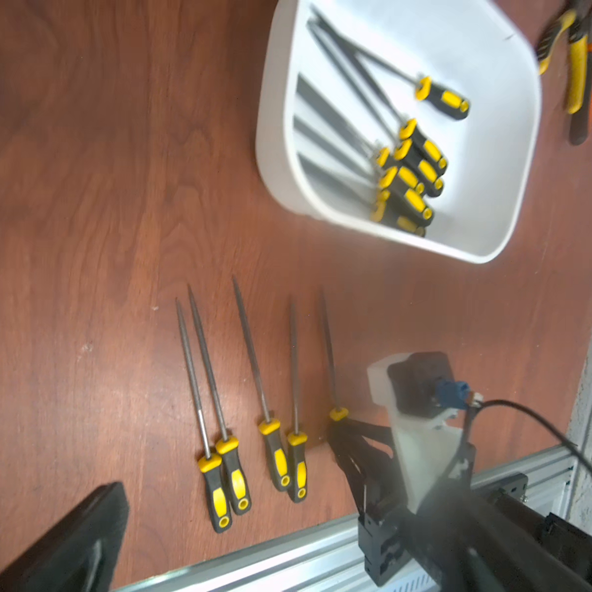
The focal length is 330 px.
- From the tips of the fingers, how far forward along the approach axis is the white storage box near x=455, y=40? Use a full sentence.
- Measured along the approach axis, the fingertips are short of the white storage box near x=455, y=40 by 10.5 inches.
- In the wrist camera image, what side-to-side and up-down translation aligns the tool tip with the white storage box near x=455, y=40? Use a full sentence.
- To line the gripper up with the white storage box near x=455, y=40, it should move 5.5 inches right and 5.7 inches up.
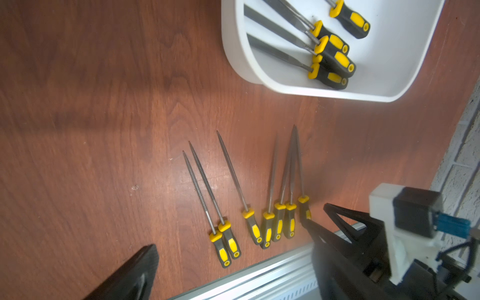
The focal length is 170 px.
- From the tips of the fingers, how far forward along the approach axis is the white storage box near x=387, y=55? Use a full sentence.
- Measured along the approach axis, the fingertips are short of the white storage box near x=387, y=55 by 7.6 inches.
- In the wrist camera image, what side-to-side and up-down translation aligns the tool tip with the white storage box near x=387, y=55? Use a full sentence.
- To line the gripper up with the white storage box near x=387, y=55, it should move 7.9 inches right and 3.8 inches up.
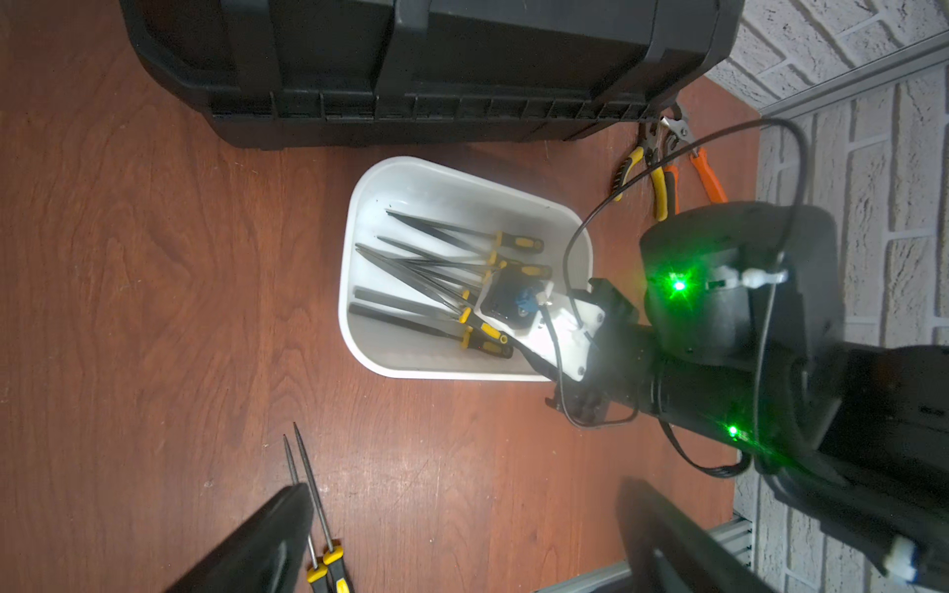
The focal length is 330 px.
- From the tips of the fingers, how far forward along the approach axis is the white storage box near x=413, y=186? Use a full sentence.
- Measured along the approach axis, the fingertips are short of the white storage box near x=413, y=186 by 10.1 inches.
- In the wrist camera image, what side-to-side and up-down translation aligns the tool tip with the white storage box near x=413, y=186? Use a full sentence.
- To line the gripper up with the white storage box near x=413, y=186, it should move 1.9 inches left and 1.6 inches up.
